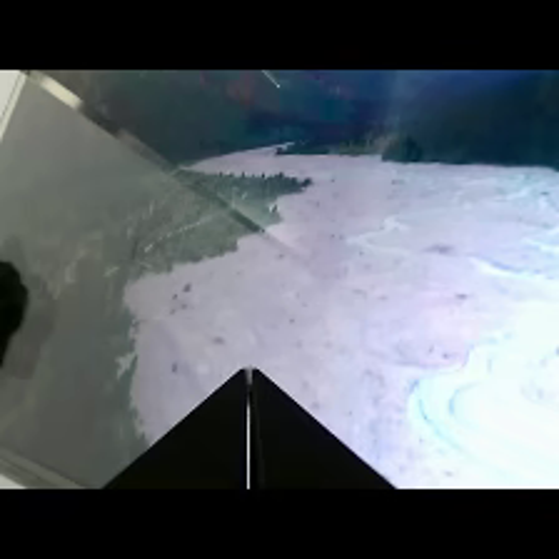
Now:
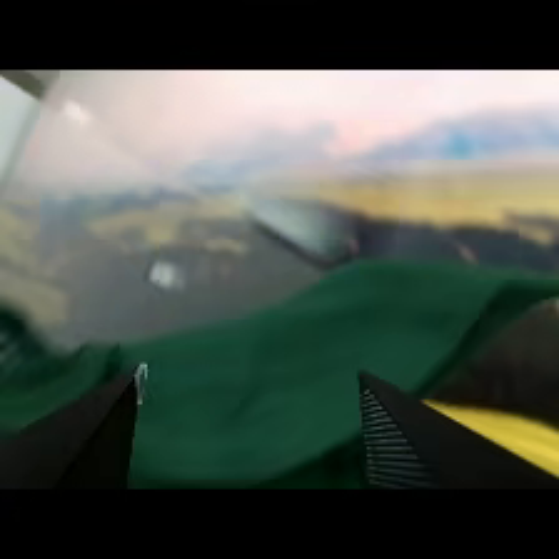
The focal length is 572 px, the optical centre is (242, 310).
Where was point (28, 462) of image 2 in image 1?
on the gripper
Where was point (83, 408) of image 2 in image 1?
on the gripper
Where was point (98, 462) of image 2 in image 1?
on the gripper
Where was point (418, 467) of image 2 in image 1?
on the gripper
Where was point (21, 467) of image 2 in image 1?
on the gripper
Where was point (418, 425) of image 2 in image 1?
on the gripper
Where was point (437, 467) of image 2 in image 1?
on the gripper
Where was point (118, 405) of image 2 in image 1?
on the gripper
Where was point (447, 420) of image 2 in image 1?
on the gripper
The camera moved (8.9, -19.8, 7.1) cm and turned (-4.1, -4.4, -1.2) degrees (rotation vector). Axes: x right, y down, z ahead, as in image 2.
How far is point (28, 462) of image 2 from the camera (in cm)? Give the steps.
Same point in image 1: it moves with the camera, so can't triangulate
Estimated depth: about 12.8 cm
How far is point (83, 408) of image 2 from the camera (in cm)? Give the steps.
Same point in image 1: it moves with the camera, so can't triangulate
Estimated depth: about 15.9 cm
